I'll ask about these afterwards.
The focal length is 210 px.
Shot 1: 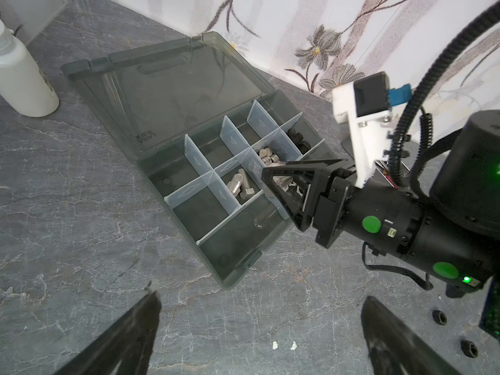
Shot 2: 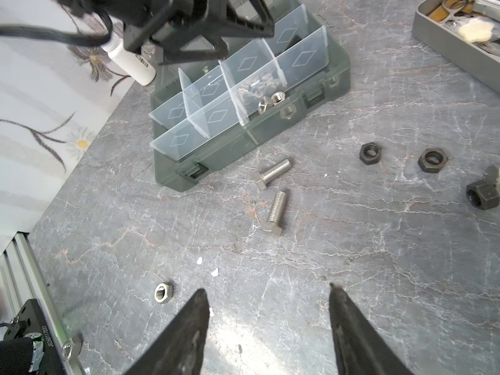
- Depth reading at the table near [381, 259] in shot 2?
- Its depth is about 19.7cm.
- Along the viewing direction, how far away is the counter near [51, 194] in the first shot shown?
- 28.2cm, roughly.
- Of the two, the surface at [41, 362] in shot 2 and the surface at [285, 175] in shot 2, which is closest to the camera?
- I'd say the surface at [285, 175] in shot 2.
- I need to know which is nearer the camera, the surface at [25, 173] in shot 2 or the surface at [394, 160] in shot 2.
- The closer one is the surface at [394, 160] in shot 2.
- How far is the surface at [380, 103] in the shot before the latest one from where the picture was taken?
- 17.2cm or so.
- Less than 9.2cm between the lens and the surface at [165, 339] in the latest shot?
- yes
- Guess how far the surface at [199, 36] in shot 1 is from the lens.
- 44.9cm, roughly.
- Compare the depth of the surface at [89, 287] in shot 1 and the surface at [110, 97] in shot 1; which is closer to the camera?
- Closer: the surface at [89, 287] in shot 1
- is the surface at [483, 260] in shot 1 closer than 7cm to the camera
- no
